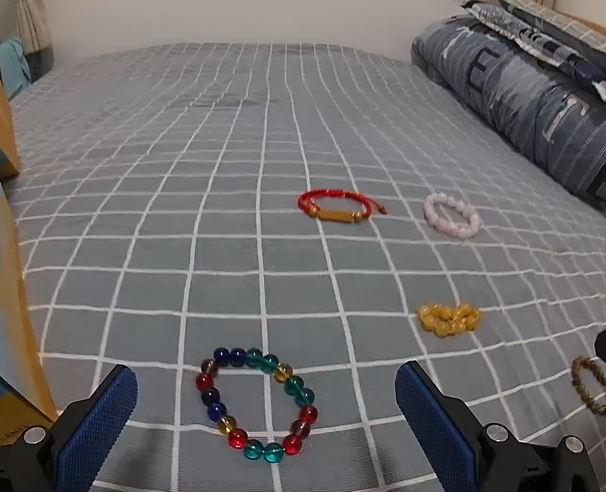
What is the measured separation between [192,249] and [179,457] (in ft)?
0.487

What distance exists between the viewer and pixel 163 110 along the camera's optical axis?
529mm

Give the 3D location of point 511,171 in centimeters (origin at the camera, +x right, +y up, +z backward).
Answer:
(39.7, 15.0, -50.6)

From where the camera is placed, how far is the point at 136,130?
17.22 inches

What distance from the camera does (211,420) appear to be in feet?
0.453

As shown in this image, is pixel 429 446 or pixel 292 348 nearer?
pixel 429 446

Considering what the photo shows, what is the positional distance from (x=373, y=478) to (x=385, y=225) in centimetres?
20.9

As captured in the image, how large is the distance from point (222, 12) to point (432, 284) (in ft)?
3.768

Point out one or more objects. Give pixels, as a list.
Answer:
- folded blue quilt [549, 100]
- pale pink bead bracelet [451, 215]
- yellow bracelet [447, 317]
- red cord bracelet [338, 206]
- multicoloured bead bracelet [256, 405]

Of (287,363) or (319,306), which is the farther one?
(319,306)

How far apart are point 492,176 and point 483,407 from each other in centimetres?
41.5

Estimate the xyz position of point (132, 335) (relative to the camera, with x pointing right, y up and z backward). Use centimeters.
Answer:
(-10.1, -5.2, -16.7)

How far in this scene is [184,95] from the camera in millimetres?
614

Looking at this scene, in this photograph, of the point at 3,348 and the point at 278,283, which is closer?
the point at 3,348

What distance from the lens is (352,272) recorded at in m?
0.231

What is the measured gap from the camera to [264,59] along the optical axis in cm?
88.2

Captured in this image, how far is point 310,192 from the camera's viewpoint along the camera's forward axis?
0.985 ft

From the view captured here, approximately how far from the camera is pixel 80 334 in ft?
0.521
